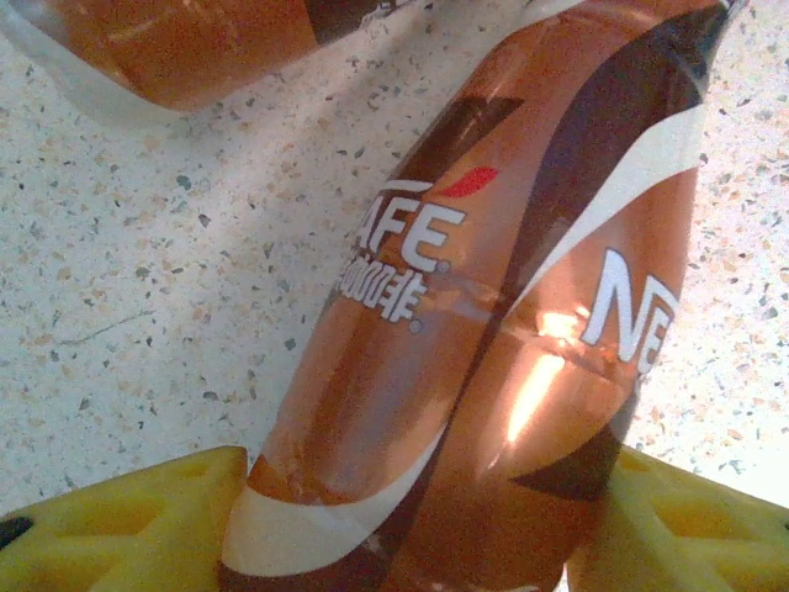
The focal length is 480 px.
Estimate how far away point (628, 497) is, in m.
0.069
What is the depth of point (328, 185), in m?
0.124
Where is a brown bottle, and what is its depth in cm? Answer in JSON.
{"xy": [445, 438], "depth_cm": 5.9}
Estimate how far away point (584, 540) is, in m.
0.076
